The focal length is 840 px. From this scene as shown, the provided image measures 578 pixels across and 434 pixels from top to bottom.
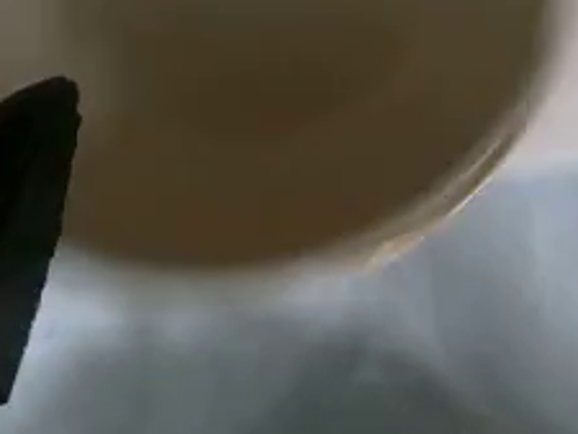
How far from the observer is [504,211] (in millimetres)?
630

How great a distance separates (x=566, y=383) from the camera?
2.067 ft

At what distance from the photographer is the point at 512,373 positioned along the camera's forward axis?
0.641 m

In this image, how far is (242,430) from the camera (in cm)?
71.3

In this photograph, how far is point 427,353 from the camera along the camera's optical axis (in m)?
0.659

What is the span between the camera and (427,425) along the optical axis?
666 millimetres

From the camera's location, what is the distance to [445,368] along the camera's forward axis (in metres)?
0.656

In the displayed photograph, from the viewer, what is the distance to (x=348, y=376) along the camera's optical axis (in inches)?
26.75

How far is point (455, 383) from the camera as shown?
0.655 m

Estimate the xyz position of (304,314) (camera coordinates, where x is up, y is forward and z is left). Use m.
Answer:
(-0.076, 0.686, -0.013)
